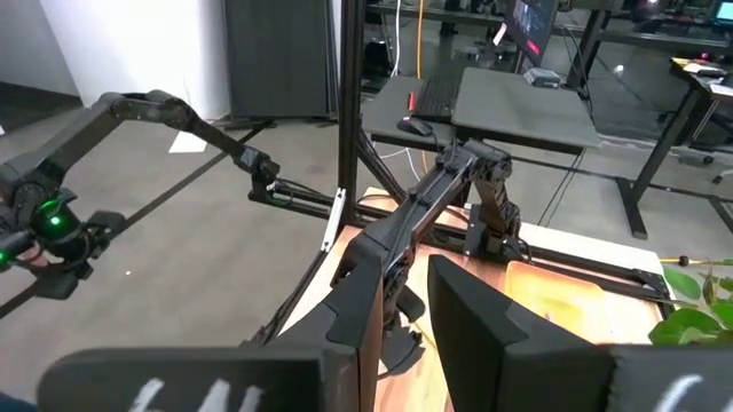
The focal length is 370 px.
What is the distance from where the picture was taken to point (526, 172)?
289.7cm

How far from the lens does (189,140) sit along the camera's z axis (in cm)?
317.6

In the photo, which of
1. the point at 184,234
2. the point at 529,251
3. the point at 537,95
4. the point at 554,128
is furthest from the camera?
the point at 184,234

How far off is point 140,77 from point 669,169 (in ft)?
14.95

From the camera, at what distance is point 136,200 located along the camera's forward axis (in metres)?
2.43

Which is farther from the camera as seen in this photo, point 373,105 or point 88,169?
point 88,169

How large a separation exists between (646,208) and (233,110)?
331.8 cm

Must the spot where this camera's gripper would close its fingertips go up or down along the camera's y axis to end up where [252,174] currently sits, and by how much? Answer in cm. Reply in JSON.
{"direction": "up", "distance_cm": 10.1}

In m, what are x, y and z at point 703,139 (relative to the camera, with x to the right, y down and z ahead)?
(3.022, -0.611, 3.360)

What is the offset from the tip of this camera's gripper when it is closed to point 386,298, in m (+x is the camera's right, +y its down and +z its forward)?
(0.005, 0.092, 0.335)

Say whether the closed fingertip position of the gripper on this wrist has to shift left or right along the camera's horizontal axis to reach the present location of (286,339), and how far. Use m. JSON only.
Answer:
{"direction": "left", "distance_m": 0.024}

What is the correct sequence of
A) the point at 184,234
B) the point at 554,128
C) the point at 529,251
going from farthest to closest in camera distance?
the point at 184,234
the point at 554,128
the point at 529,251

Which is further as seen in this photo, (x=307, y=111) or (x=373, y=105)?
(x=307, y=111)

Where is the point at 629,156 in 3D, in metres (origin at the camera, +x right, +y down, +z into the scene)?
(2.245, -0.436, 3.229)

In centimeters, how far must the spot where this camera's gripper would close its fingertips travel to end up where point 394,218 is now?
35.9

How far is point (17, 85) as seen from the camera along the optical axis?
3917mm

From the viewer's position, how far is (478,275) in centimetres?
85.5

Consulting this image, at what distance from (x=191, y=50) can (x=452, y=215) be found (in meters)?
2.84

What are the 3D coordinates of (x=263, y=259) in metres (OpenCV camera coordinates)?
(-0.600, 0.292, 2.024)

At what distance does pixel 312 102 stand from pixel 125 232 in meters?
1.90

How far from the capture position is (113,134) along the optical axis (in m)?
3.17

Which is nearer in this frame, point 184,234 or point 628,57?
point 184,234

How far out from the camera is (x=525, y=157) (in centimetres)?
308.2

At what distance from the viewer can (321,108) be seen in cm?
345.8

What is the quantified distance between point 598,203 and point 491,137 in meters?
1.88

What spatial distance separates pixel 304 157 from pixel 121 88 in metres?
1.86

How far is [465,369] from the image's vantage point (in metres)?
0.08
